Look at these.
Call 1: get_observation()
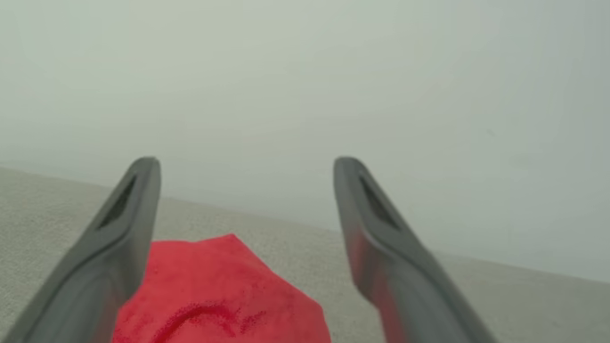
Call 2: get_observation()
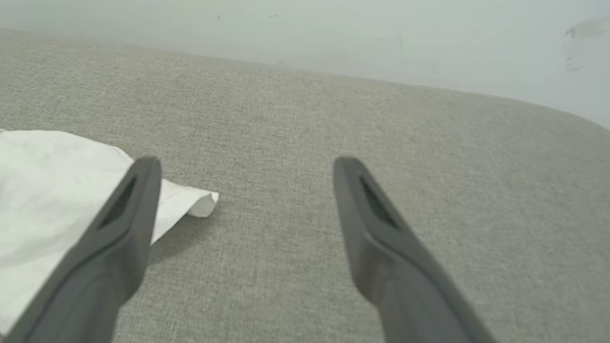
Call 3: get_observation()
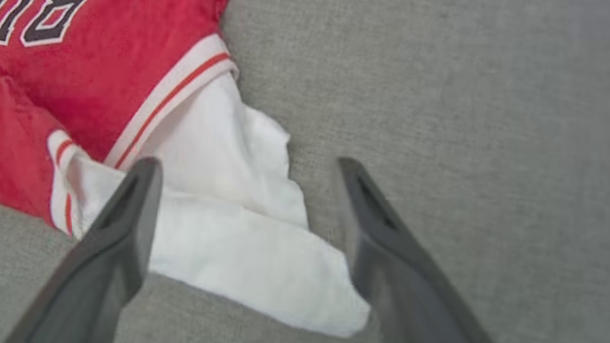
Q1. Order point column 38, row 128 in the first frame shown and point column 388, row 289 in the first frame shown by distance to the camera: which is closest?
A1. point column 388, row 289 in the first frame shown

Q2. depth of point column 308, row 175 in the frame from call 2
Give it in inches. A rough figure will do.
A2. 11 inches

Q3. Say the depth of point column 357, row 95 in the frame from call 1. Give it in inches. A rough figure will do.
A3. 24 inches

